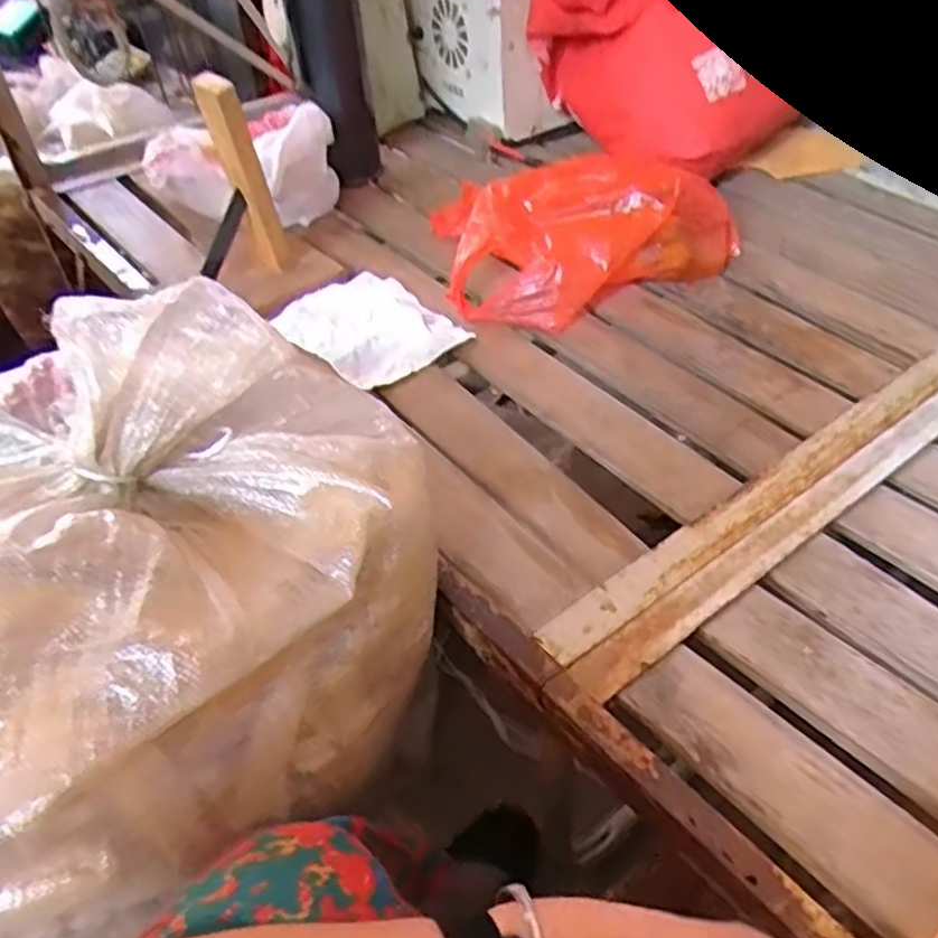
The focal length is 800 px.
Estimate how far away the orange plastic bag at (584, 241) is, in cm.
76.2
